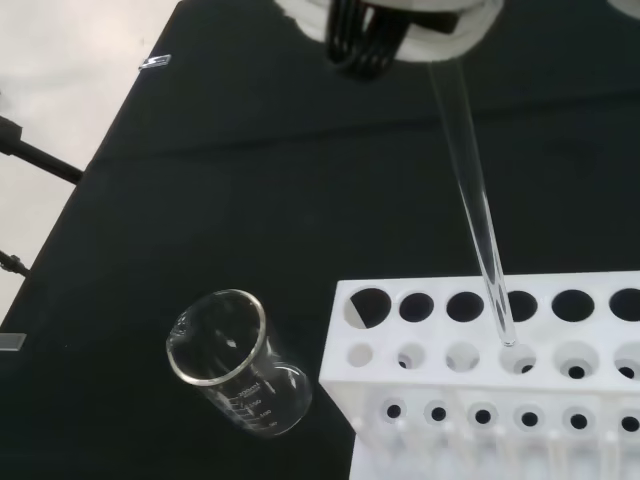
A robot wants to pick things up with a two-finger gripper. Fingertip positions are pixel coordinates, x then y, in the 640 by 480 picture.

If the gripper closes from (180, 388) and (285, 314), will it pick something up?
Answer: Yes

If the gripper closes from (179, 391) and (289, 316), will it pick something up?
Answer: Yes

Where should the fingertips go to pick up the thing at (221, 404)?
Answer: [[184, 403], [284, 308]]

